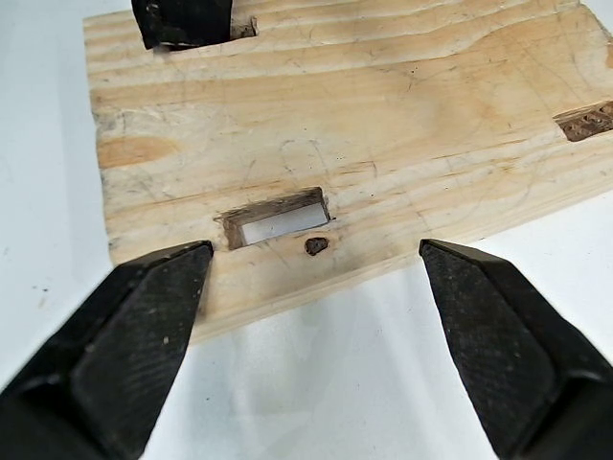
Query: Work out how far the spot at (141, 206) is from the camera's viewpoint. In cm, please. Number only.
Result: 10.7
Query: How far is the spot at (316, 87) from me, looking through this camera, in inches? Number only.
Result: 5.2
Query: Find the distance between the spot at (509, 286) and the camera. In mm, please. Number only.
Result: 63
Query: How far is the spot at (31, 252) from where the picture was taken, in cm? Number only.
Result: 11.6
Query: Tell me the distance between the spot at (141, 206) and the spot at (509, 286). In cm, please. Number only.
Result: 11.7
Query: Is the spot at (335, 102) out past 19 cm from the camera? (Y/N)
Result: N
